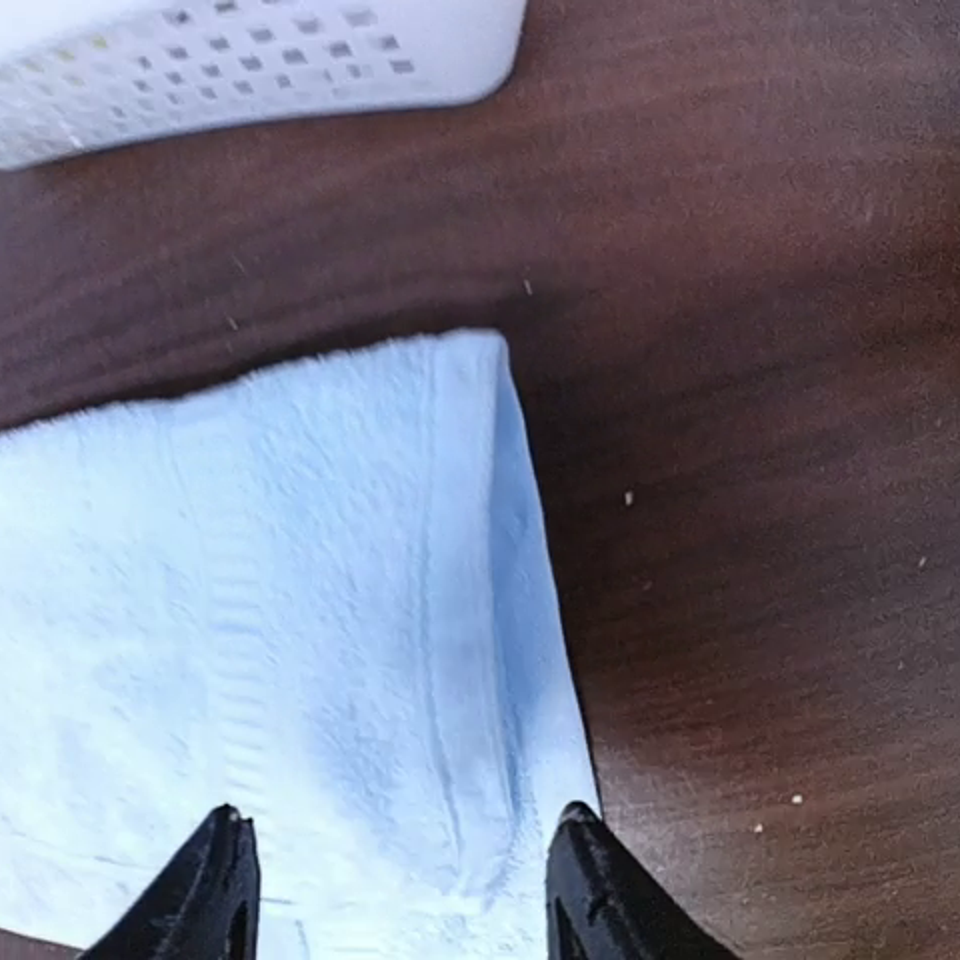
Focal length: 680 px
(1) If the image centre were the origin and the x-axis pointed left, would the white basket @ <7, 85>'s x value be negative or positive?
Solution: Positive.
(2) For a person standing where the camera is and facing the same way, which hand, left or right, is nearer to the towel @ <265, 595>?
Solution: Left.
